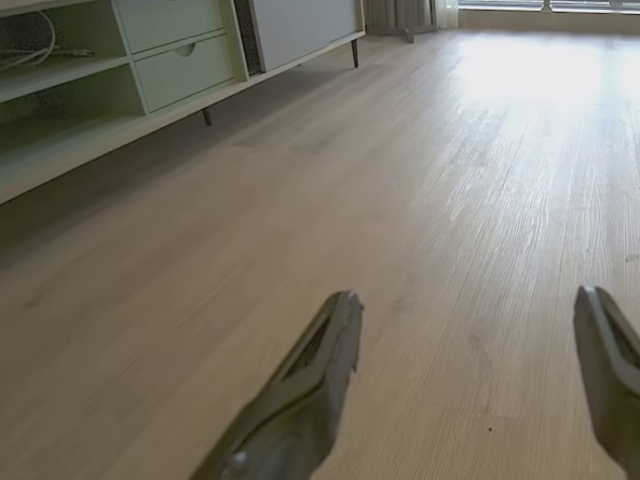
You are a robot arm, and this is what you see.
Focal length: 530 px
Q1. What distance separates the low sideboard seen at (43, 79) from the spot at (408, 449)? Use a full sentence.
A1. The spot at (408, 449) lies at a distance from the low sideboard seen at (43, 79) of about 1.128m.

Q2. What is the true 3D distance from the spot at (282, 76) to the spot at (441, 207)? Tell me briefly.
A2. Straight-line distance, the spot at (282, 76) to the spot at (441, 207): 1.528m.

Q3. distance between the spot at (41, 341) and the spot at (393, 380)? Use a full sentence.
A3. The distance of the spot at (41, 341) from the spot at (393, 380) is about 0.636m.

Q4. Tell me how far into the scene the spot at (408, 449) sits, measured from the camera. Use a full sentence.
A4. Judging by eye, the spot at (408, 449) is 0.724m from the camera.

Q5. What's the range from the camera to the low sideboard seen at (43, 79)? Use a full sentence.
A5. The z-distance from the camera to the low sideboard seen at (43, 79) is 1.330m.

